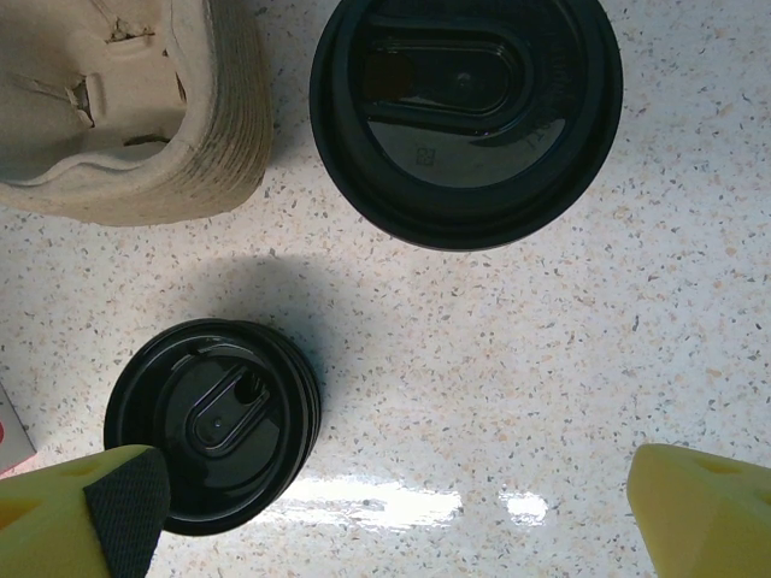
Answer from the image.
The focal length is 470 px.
How far does the hand have to reach forward to get level with the black lid at [464, 114]?
(A) 1.7 inches
(B) 3.8 inches
(C) 5.8 inches
(D) 2.5 inches
Answer: D
teleop check: sideways distance from claw to the black lid at [464, 114]?
Answer: 0.7 inches right
